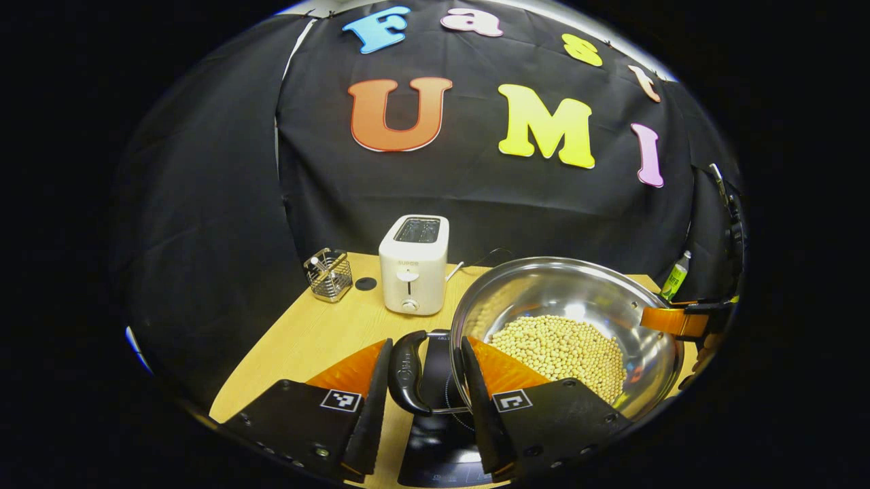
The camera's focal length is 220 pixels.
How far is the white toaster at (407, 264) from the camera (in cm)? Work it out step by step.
True span ≈ 11.1 cm
Opposite edges: (380, 263), (446, 266)
Apparent span = √((446 - 380)² + (266 - 263)²) = 66 px
Depth = focal length · true span / apparent span = 220 · 11.1 / 66 = 37.0 cm
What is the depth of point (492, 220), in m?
0.648
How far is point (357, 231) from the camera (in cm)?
66.8
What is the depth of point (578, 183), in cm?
55.9
